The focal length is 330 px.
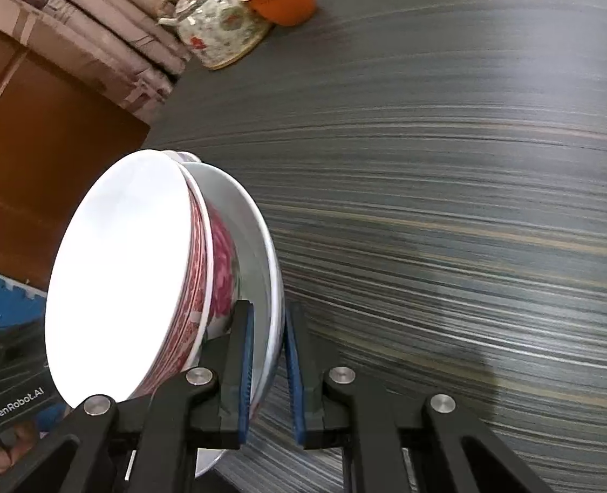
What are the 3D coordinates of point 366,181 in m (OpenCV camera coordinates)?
(0.044, -0.044, 0.224)

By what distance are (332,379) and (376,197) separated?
0.16 metres

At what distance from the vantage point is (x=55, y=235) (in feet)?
2.57

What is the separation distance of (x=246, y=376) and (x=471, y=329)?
0.13m

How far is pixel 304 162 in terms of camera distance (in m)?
0.26

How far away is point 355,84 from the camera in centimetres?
26.2

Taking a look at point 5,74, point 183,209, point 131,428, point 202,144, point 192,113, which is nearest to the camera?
point 131,428

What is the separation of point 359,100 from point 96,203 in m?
0.21

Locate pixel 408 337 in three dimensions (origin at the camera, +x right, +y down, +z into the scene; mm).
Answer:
(59, 51, 175)

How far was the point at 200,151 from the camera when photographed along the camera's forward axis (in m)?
0.35

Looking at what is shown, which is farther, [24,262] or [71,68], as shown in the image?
[24,262]

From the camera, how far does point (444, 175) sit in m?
0.20

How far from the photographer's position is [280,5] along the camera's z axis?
311 mm

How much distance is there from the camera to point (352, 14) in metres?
0.30

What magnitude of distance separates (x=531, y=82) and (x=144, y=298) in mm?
271

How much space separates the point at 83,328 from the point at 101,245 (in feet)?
0.15

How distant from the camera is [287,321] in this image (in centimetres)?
10.7

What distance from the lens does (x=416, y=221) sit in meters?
0.20

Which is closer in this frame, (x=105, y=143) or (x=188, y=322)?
(x=188, y=322)

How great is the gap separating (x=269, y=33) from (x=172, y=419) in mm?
452

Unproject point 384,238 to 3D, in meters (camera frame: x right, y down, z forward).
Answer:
(0.051, -0.004, 0.204)

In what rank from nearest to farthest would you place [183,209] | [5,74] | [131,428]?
[131,428], [183,209], [5,74]

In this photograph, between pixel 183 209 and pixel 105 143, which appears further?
pixel 105 143
